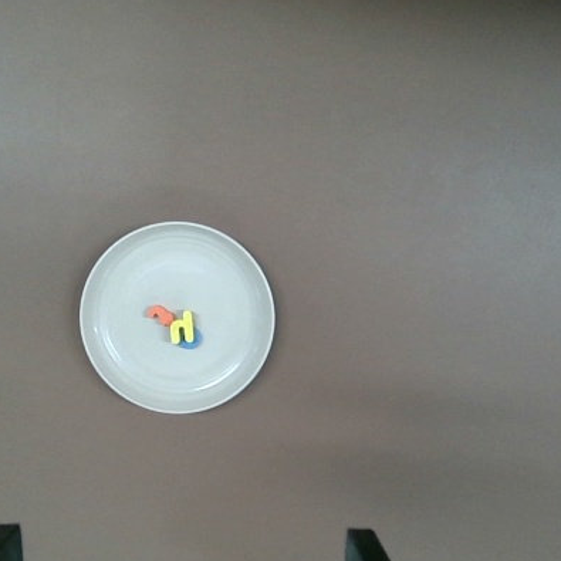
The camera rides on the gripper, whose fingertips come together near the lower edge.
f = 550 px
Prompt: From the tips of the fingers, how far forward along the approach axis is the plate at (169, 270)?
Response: 16.4 inches.

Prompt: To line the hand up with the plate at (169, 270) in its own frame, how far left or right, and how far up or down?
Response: Left 1.7 inches, up 3.3 inches.

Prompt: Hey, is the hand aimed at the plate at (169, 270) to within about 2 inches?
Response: No.

